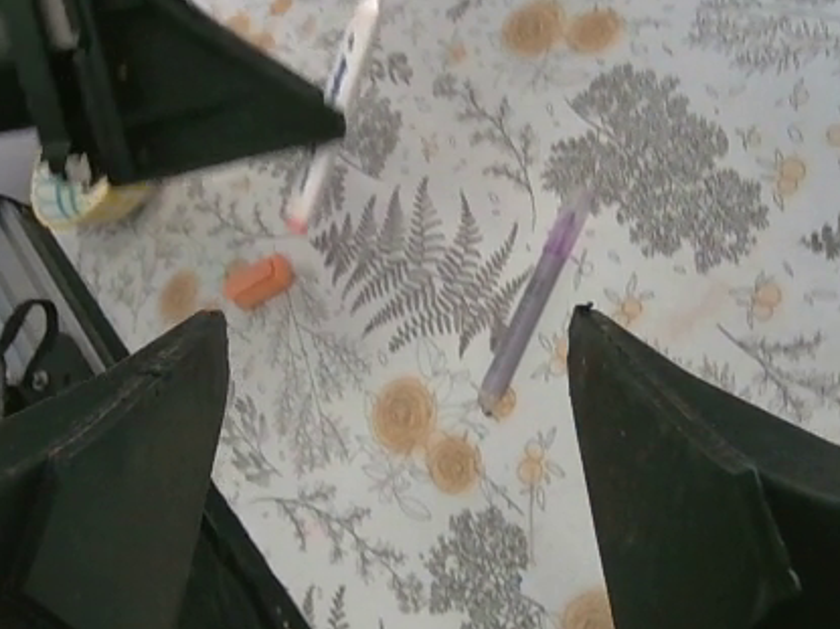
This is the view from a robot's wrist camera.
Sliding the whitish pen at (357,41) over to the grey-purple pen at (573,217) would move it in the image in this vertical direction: down.
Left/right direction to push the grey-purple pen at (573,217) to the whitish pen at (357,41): left.
